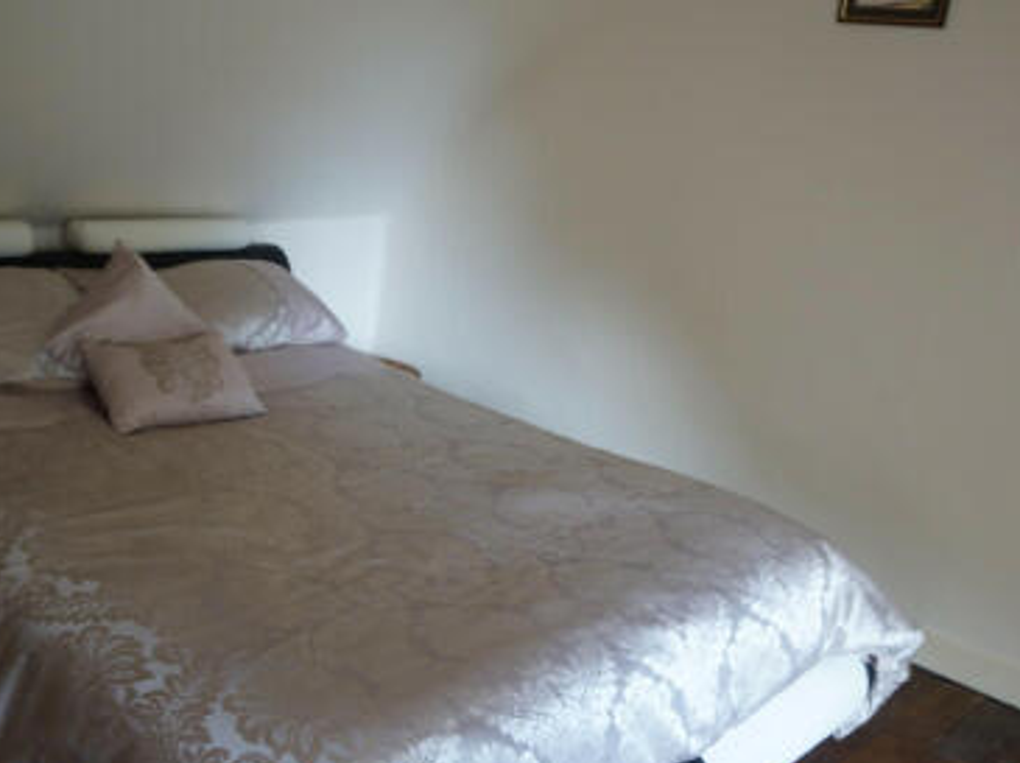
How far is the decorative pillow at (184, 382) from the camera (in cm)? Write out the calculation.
Edge pixels: (93, 390), (246, 369)
Real span ≈ 37.4 cm
Span in pixels = √((246 - 93)² + (390 - 369)²) = 154 px
Focal length ≈ 1000 px
Depth = focal length × real span / span in pixels = 1000 × 37.4 / 154 = 242.9 cm
